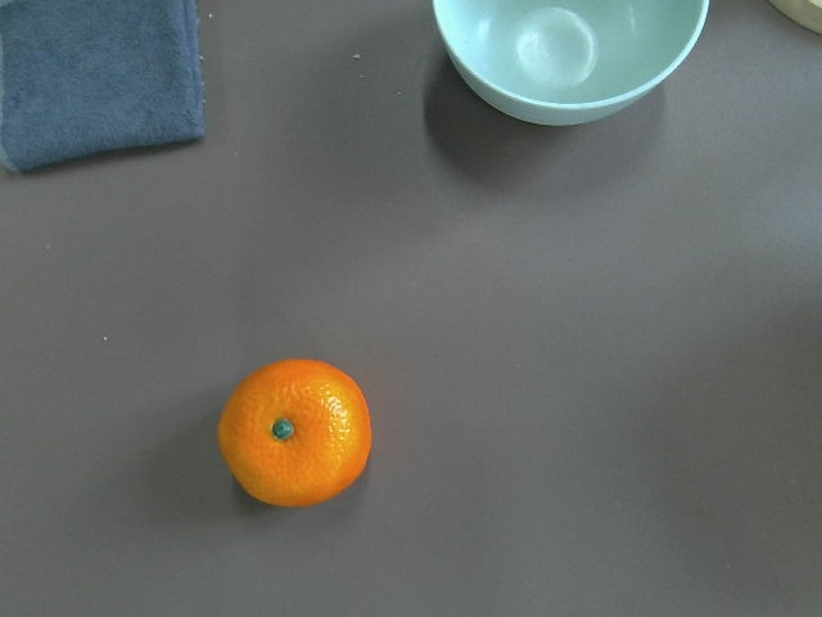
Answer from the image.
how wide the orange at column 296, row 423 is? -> 7.1 centimetres
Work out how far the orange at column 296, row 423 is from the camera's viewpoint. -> 26.9 centimetres
